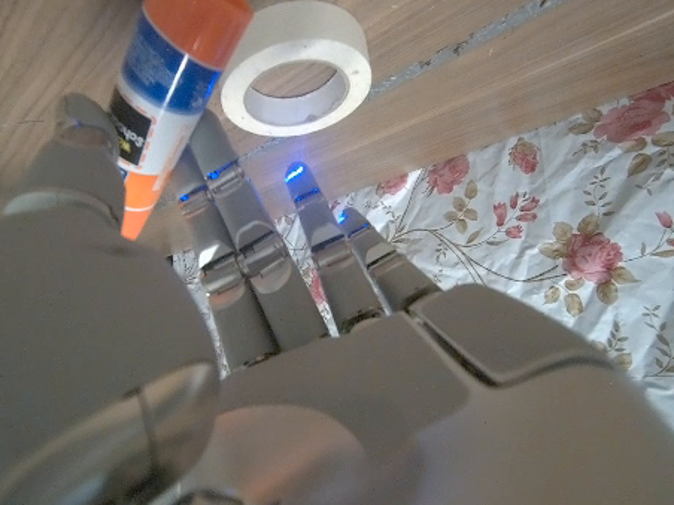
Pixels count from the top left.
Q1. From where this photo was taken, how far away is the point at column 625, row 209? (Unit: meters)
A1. 0.424 m

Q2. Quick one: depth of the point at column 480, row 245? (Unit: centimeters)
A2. 50.2 cm

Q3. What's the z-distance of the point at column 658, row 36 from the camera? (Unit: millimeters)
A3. 334 mm

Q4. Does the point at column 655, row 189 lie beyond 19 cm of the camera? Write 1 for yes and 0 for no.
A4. 1

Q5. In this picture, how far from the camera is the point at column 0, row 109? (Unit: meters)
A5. 0.228 m

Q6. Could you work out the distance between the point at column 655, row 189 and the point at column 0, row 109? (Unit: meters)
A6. 0.629 m

